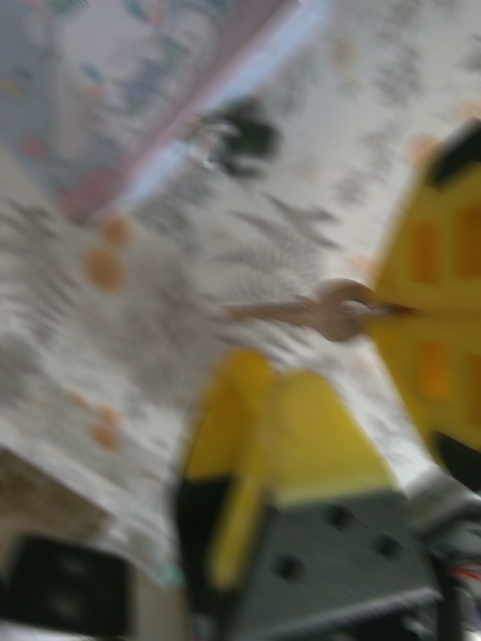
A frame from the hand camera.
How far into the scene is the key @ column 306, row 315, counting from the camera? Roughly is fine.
Along the camera's viewing axis, the key @ column 306, row 315 is 10 centimetres out.
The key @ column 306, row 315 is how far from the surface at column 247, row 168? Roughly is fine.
The real-world distance between the surface at column 247, row 168 and the key @ column 306, row 315 is approximately 16 centimetres.
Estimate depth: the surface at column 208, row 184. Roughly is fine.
The camera is separated from the surface at column 208, row 184 by 27 centimetres.
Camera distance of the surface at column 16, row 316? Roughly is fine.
The surface at column 16, row 316 appears at a camera distance of 40 centimetres.
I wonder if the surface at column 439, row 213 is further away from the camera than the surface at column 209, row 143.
nope
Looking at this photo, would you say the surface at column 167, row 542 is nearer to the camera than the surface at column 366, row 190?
nope
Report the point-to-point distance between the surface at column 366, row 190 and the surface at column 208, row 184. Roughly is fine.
The real-world distance between the surface at column 366, row 190 and the surface at column 208, row 184 is approximately 10 centimetres.
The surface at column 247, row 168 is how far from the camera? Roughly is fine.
Relative to the camera, the surface at column 247, row 168 sits at a depth of 23 centimetres.
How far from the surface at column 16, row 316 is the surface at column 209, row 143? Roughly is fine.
In the real scene, the surface at column 209, row 143 and the surface at column 16, row 316 are separated by 29 centimetres, point to point.
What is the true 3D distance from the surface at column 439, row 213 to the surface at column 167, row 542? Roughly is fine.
The distance separating the surface at column 439, row 213 and the surface at column 167, row 542 is roughly 45 centimetres.
